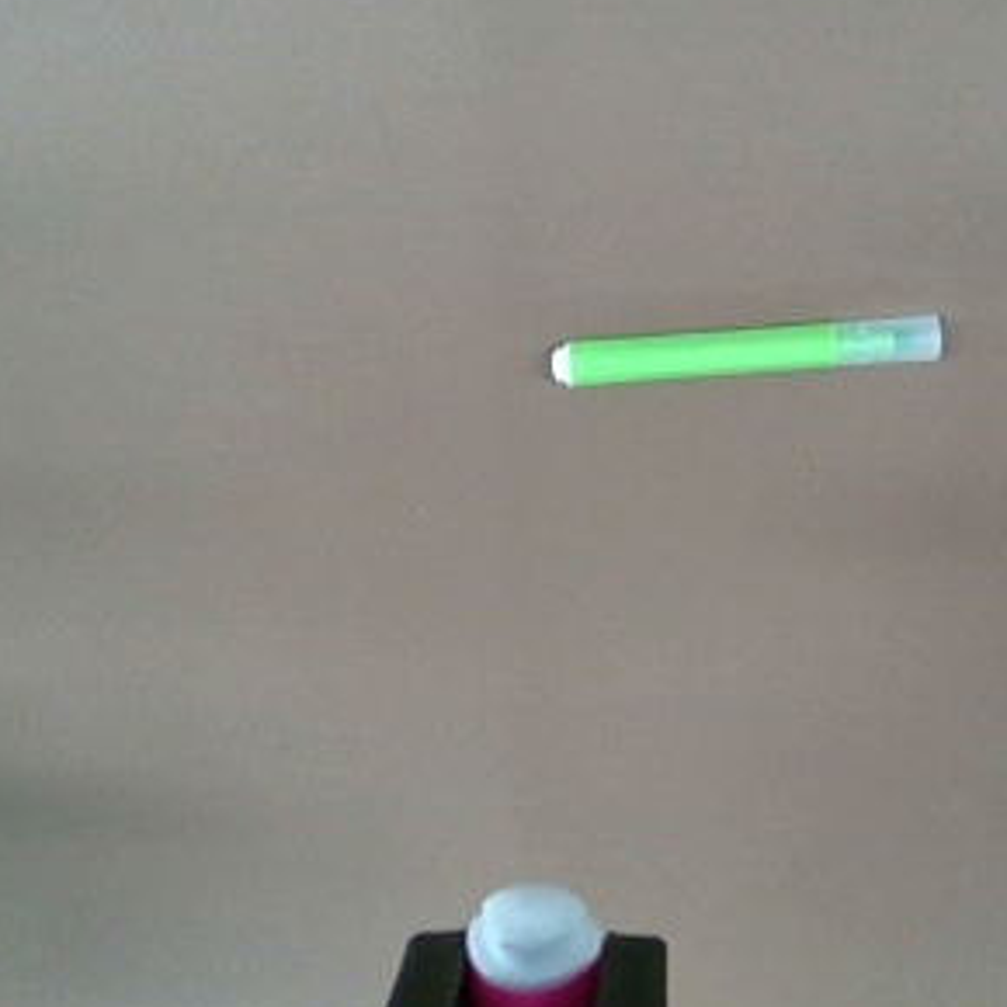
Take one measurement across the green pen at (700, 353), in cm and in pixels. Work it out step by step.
Actual size: about 13.6 cm
Edge pixels: (553, 364), (944, 337)
Apparent size = sqrt((944 - 553)^2 + (364 - 337)^2) = 392 px
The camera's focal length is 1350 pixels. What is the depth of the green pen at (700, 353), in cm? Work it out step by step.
Depth = focal length * actual size / apparent size = 1350 * 13.6 / 392 = 46.8 cm
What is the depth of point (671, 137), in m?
0.44
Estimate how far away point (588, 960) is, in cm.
14.6
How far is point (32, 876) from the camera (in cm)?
57.3
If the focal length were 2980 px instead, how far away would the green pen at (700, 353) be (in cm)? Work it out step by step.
Depth = focal length * actual size / apparent size = 2980 * 13.6 / 392 = 103.4 cm
